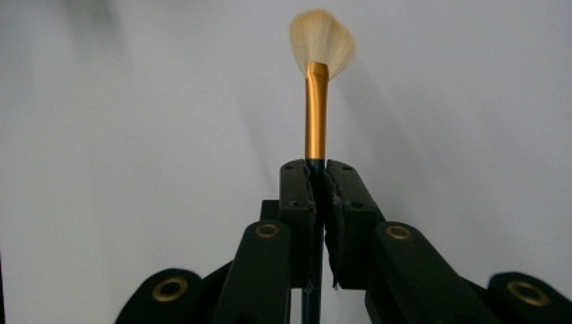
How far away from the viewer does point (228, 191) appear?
0.567 ft

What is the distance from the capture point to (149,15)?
0.23 meters

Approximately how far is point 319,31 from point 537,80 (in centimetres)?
16.9

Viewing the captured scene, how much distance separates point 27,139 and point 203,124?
12.4cm

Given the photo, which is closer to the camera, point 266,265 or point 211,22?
point 266,265

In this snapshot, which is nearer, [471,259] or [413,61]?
[471,259]

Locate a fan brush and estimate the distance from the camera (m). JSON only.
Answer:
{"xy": [317, 114], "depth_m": 0.090}

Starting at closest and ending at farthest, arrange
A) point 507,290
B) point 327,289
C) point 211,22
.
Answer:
point 507,290 → point 327,289 → point 211,22

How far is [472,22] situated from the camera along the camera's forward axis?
0.639 feet

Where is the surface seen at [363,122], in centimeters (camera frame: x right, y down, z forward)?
(4.7, -2.4, 17.8)

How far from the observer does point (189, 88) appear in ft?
0.66

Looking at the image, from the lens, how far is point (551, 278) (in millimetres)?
143

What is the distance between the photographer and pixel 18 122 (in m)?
0.20

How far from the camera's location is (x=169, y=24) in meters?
0.22

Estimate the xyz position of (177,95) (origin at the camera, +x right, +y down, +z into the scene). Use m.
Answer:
(-0.074, -0.045, 0.199)

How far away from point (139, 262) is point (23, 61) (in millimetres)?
188

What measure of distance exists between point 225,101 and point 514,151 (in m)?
0.17

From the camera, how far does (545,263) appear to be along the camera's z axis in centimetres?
14.5
